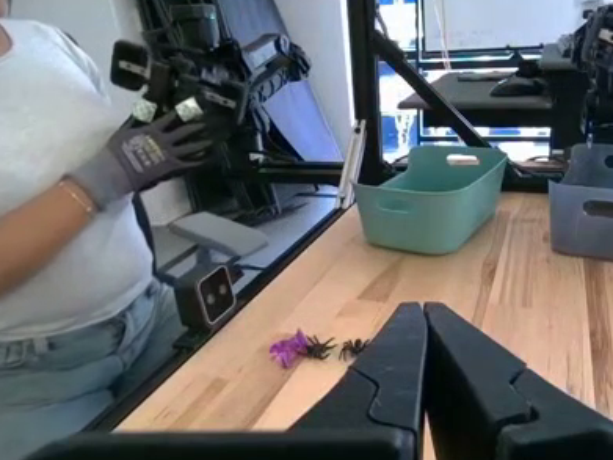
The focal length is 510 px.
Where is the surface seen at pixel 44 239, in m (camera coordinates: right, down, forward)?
(-0.265, 0.010, 0.565)

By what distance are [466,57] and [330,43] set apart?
3.202ft

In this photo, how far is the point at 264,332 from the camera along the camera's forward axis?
1.514 ft

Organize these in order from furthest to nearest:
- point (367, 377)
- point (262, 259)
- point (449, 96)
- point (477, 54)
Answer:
point (477, 54) → point (449, 96) → point (262, 259) → point (367, 377)

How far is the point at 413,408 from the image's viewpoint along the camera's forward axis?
0.202 feet

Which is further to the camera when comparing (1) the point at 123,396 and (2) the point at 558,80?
(2) the point at 558,80

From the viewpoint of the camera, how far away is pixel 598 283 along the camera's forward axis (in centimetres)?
45.8

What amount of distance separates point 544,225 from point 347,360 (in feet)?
1.128

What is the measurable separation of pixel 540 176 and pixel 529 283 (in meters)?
0.296

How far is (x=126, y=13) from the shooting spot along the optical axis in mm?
2884

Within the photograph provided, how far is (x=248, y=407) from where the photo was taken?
1.217 feet

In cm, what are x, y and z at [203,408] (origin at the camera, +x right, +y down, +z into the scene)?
(-7.2, 12.8, 37.6)

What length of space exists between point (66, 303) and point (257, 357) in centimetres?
31.2

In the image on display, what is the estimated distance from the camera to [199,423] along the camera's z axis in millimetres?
363

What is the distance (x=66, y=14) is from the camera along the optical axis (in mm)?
2883

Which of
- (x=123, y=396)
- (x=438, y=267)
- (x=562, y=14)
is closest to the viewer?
(x=123, y=396)

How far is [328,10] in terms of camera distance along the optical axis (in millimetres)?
3419

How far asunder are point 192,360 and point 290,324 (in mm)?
89

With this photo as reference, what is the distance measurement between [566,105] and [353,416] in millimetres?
1151

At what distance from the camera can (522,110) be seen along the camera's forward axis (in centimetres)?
107.8

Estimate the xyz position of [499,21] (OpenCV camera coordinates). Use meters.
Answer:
(1.110, -1.201, 2.816)

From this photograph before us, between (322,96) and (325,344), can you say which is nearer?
(325,344)

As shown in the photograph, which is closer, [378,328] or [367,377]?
[367,377]
